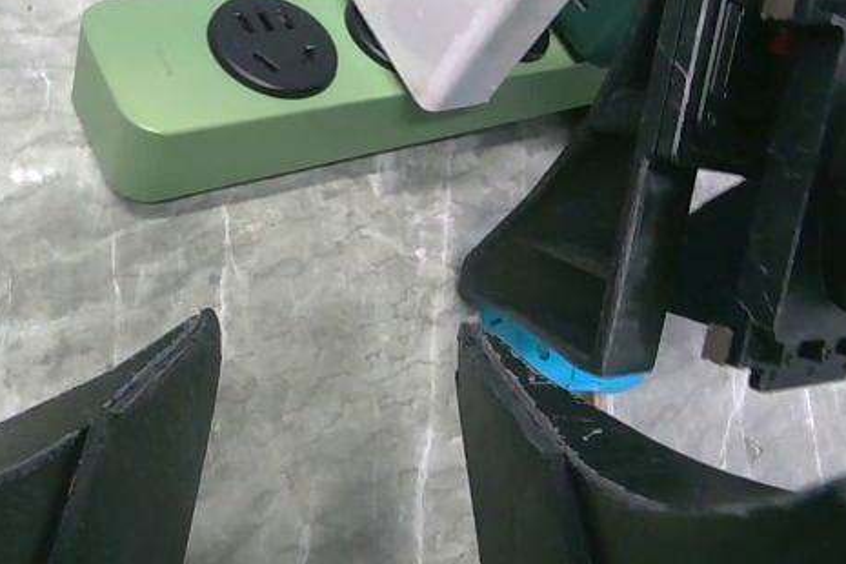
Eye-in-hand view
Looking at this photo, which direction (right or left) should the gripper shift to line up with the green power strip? left
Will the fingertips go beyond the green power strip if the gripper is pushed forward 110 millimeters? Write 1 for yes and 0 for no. 1
